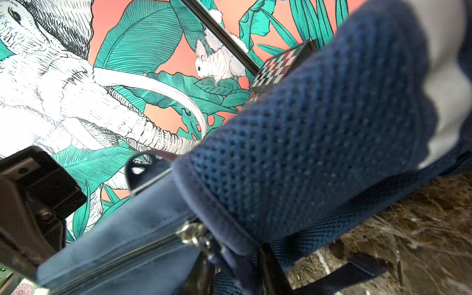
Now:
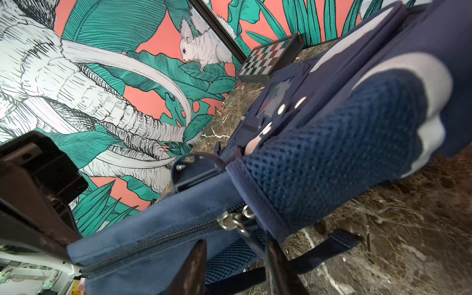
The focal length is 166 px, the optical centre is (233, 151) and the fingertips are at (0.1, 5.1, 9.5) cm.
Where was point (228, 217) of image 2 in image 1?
[190, 228]
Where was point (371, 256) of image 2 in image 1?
[404, 293]
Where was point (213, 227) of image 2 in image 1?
[176, 241]
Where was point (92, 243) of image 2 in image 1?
[53, 263]
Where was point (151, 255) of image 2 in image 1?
[114, 278]
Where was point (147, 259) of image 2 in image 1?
[110, 283]
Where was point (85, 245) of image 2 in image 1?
[48, 265]
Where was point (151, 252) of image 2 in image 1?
[114, 274]
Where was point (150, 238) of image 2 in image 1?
[106, 257]
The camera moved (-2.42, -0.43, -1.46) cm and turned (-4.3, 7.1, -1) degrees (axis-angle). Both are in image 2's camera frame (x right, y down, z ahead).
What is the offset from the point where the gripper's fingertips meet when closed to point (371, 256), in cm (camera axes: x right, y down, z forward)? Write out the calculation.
In image 1: (404, 293)
Lens distortion: small
Corrected for the turn = (404, 293) rotated by (4.3, -7.1, 1) degrees = (357, 262)
Disparity in x = 357 - 371 = -14 px
Pixels from centre = 357 - 233 = 124 px
Depth = (focal length * move right - pixels from centre * move ahead) / disparity = (166 * (-2.42) - 124 * (-1.46)) / (-14) = (-401.72 - (-181.04)) / (-14) = -220.68 / (-14) = 15.8 cm
Right of the camera ≈ 13.2 cm
Down from the camera ≈ 9.4 cm
From the fingertips = (right, down, depth) - fingertips = (13.2, 9.4, 15.8) - (0.1, 5.1, 9.5) = (13.1, 4.3, 6.3) cm
Between the fingers? no
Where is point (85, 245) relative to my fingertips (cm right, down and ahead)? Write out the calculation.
In image 1: (48, 265)
Lens distortion: small
Corrected for the turn = (48, 265) rotated by (4.3, -7.1, 1) degrees = (4, 260)
Disparity in x = 4 - 85 = -81 px
Pixels from centre = 4 - 233 = -229 px
Depth = (focal length * move right - pixels from centre * move ahead) / disparity = (166 * (-2.42) - (-229) * (-1.46)) / (-81) = (-401.72 - 334.34) / (-81) = -736.06 / (-81) = 9.1 cm
Right of the camera ≈ -8.2 cm
Down from the camera ≈ 4.8 cm
From the fingertips = (right, down, depth) - fingertips = (-8.2, 4.8, 9.1) - (0.1, 5.1, 9.5) = (-8.3, -0.3, -0.4) cm
Between the fingers? no
